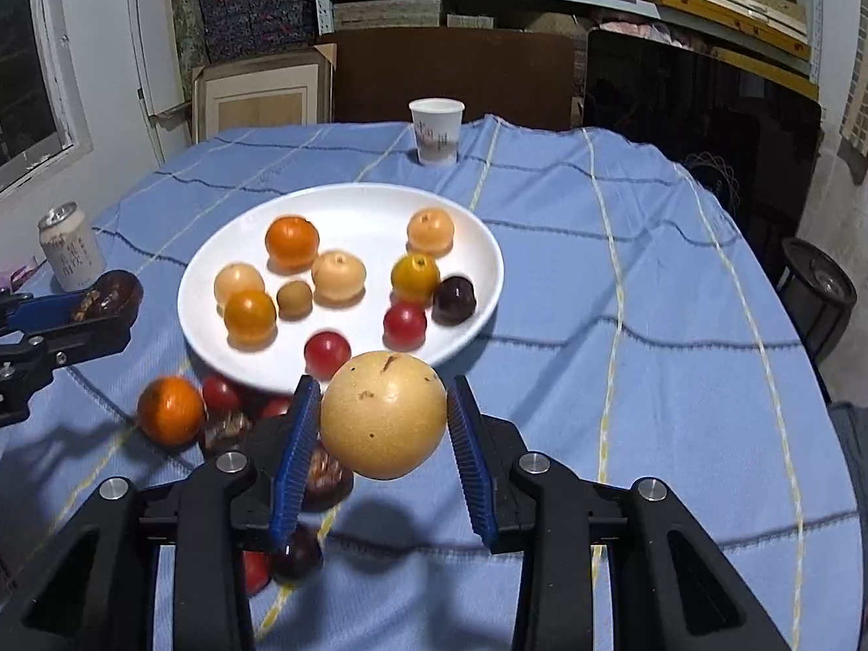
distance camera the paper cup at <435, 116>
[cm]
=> The depth is 48.2 cm.
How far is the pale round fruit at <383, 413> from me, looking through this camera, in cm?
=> It's about 11.2 cm away.
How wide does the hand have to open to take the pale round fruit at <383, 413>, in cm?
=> It measures about 3.8 cm.
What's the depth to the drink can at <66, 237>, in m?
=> Estimated at 0.326 m.
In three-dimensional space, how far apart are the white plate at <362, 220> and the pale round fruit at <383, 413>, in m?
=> Estimated: 0.306 m.
